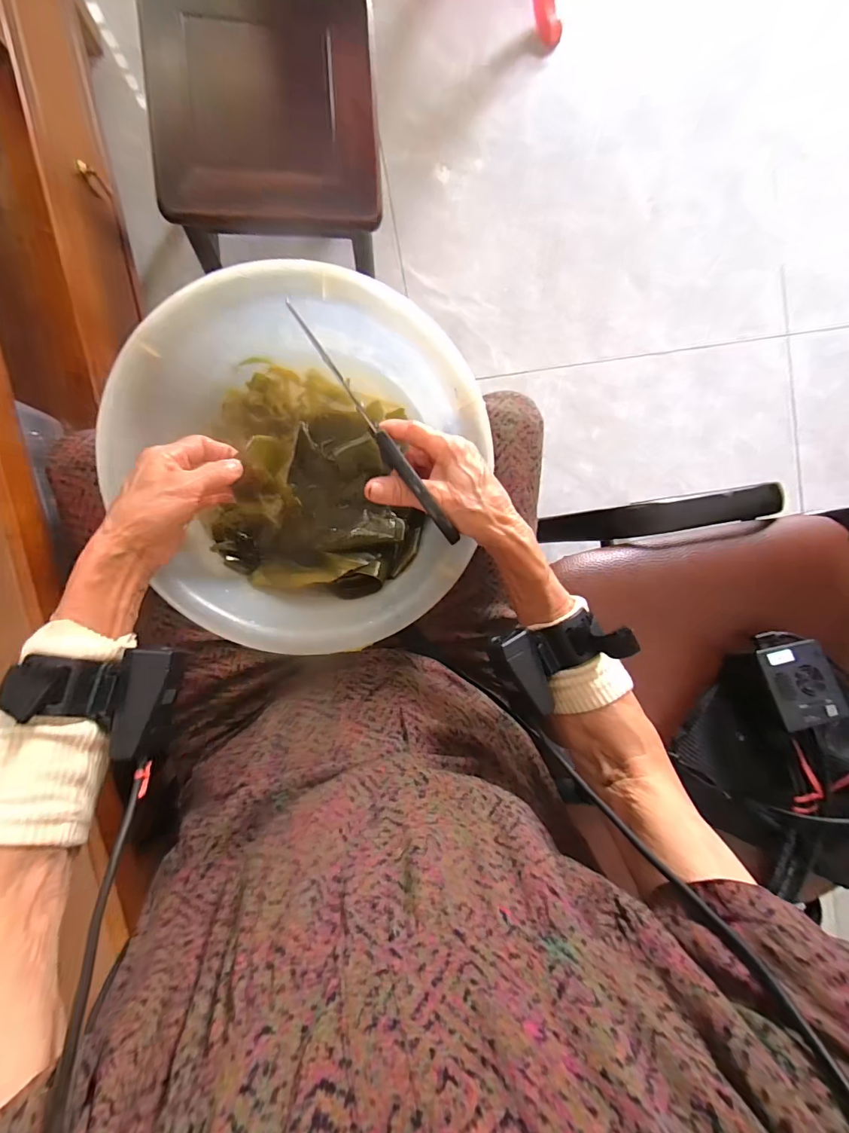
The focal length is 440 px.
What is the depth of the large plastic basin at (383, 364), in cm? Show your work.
Opposite edges: (95, 456), (494, 456)
Actual size ≈ 38.6 cm
Size in the image = 494 - 95 = 399 px
Distance from the camera = focal length · actual size / size in the image = 440 · 38.6 / 399 = 42.6 cm
